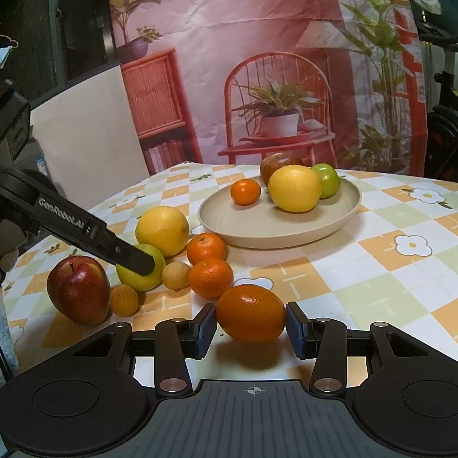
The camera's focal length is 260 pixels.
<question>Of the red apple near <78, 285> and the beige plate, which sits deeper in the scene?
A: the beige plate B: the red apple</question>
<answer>A</answer>
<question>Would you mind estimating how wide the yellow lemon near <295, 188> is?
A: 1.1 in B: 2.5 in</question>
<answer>B</answer>
